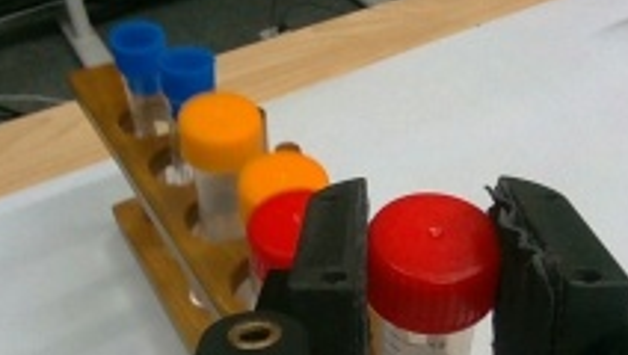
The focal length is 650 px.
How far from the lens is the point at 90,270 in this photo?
0.974 feet

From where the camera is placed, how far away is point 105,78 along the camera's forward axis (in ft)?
0.85

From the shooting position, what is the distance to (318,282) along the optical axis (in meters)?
0.08

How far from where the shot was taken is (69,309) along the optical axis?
0.921 ft

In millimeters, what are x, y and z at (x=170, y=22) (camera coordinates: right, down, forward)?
(-380, -414, 1789)

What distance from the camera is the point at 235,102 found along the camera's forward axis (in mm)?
171

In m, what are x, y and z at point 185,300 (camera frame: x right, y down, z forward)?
(-0.051, 0.049, 0.259)

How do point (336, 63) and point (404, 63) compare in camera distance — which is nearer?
point (404, 63)

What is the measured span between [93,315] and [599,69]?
0.34 metres

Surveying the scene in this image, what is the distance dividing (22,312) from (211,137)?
0.17 m

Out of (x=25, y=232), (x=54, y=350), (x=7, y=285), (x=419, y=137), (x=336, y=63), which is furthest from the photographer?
(x=336, y=63)

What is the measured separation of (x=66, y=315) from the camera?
0.28m

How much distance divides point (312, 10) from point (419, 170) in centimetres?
154.3

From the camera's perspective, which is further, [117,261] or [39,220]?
[39,220]

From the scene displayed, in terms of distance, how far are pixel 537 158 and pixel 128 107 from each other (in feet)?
0.71

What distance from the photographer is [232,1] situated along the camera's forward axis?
1.87 meters

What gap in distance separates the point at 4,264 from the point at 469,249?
26.8cm

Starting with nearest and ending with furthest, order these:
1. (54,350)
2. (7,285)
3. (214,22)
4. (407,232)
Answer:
(407,232), (54,350), (7,285), (214,22)

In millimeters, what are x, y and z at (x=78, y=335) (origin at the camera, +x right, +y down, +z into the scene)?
(-96, 65, 270)

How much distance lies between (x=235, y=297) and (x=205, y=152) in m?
0.04

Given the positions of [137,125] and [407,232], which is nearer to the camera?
[407,232]

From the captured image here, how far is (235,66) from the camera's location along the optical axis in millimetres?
465

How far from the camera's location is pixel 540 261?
77 millimetres
